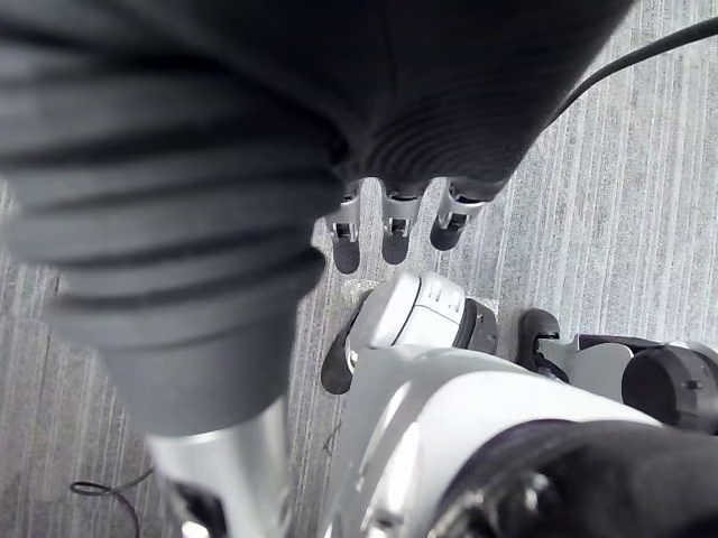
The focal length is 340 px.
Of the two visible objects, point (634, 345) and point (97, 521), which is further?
point (97, 521)

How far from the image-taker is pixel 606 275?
2.020 ft

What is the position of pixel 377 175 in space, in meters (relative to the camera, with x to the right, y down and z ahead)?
(0.007, -0.029, 0.089)

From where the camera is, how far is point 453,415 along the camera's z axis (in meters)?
0.098

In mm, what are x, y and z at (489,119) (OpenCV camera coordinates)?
(27, -32, 65)

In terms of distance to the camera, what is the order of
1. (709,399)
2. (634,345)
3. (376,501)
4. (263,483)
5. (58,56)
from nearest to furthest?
(58,56)
(263,483)
(376,501)
(709,399)
(634,345)

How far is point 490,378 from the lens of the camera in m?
0.103

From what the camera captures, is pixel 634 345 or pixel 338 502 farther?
pixel 634 345

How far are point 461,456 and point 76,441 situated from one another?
663 millimetres

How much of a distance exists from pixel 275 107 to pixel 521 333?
0.642 m

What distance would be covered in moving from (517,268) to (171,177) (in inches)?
25.25

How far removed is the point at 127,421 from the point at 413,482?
1.950ft

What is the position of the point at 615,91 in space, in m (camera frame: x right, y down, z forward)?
(0.482, -0.351, 0.609)

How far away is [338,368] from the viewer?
0.533 m

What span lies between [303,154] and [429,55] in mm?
23

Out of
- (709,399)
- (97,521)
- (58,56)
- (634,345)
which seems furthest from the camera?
(97,521)

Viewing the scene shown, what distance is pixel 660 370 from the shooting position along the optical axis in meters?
0.313

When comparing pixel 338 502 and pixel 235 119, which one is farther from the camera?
pixel 338 502

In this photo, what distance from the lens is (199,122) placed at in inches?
1.69

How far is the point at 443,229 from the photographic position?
0.186 metres

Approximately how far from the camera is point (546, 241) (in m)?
0.603

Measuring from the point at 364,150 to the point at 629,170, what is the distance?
766 mm

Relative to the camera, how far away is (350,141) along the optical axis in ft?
0.214
